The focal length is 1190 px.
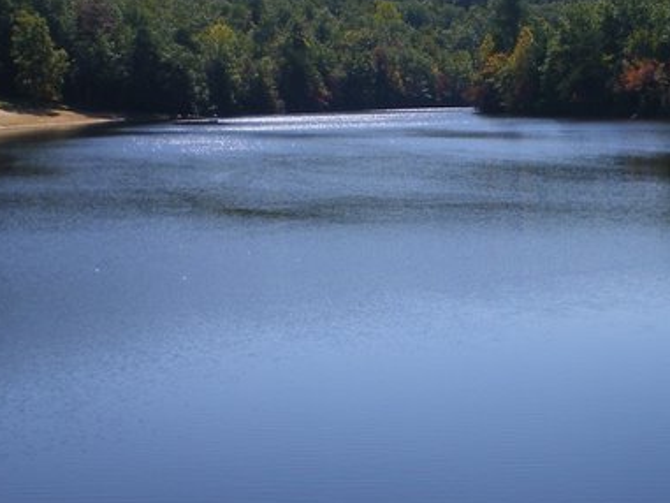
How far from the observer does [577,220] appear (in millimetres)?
42919

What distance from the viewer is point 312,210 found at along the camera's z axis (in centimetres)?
4740

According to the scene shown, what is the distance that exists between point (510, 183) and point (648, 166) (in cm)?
1072

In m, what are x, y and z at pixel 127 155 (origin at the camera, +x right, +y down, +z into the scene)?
(-13.21, -6.17, 76.40)

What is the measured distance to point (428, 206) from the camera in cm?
4790

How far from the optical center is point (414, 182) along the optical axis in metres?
57.9

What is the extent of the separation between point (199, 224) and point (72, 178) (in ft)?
59.6

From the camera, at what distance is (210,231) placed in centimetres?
4179

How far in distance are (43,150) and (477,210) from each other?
1681 inches

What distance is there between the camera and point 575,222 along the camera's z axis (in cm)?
4246

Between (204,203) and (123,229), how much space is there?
27.1 feet

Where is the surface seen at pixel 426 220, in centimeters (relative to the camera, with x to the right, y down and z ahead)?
(339, -115, 4383)

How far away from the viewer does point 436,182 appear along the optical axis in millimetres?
57958

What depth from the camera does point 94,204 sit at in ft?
160

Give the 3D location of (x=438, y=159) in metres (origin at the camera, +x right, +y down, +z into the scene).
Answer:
(6.39, -5.70, 72.67)

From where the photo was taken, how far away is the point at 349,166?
68.6m
